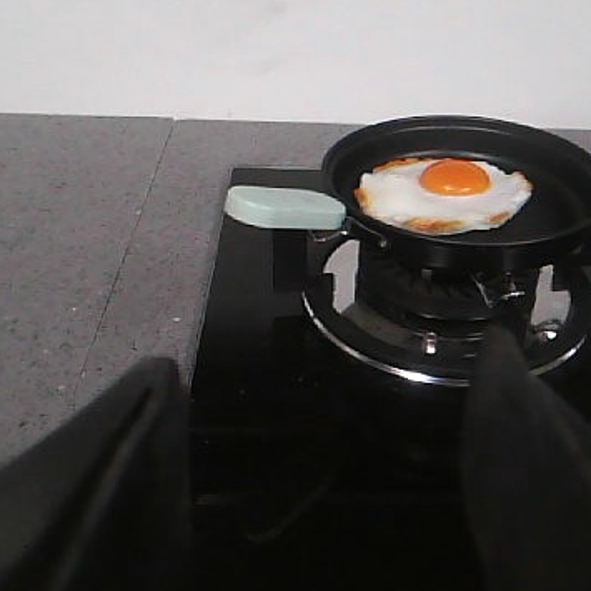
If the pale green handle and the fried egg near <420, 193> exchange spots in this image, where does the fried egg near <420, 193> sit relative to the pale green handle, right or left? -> Left.
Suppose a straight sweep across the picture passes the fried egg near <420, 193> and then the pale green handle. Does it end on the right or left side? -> Left.
